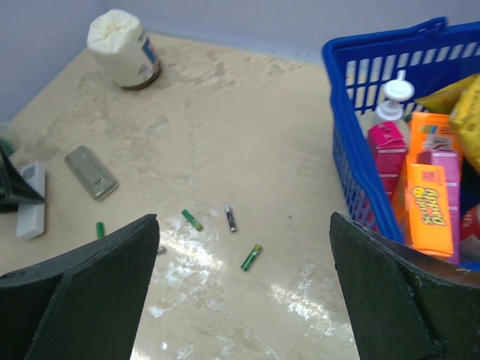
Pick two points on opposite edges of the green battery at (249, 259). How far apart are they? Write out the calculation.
Real size: about 4.4 cm
Endpoints: (242, 269), (260, 245)
Size in the image = sqrt((260 - 242)^2 + (269 - 245)^2) = 30 px
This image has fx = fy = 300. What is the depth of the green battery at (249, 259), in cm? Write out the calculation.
Depth = focal length * real size / size in the image = 300 * 4.4 / 30 = 44.0 cm
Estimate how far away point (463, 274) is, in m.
0.072
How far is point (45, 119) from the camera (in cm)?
65.2
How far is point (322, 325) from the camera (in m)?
0.388
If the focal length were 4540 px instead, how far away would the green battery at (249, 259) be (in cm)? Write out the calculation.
Depth = focal length * real size / size in the image = 4540 * 4.4 / 30 = 665.9 cm
